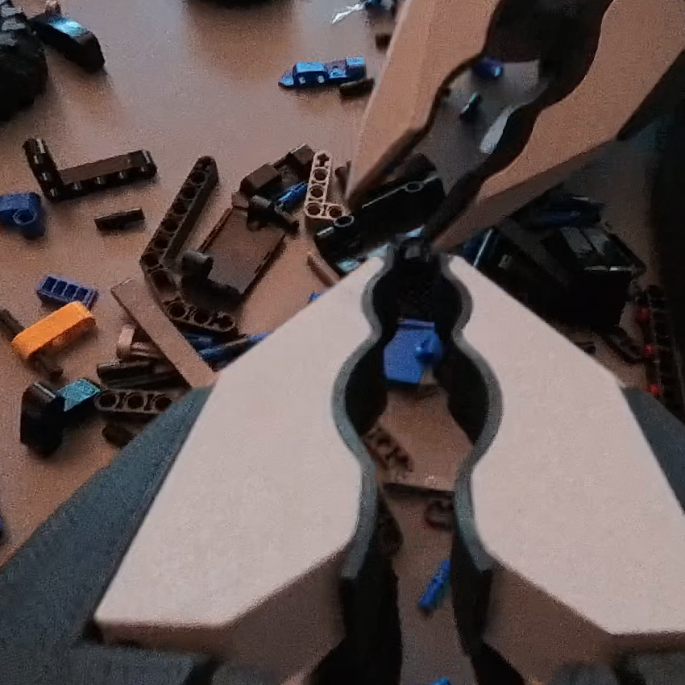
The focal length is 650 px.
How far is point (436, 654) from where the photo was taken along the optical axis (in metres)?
0.18

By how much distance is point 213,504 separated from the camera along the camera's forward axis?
79 millimetres

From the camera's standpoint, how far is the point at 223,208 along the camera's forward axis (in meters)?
0.26

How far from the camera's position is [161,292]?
9.07 inches

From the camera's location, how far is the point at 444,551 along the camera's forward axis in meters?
0.19

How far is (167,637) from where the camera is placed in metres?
0.07

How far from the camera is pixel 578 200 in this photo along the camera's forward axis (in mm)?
254

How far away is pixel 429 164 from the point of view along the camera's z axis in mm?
262

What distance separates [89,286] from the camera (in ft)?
0.76
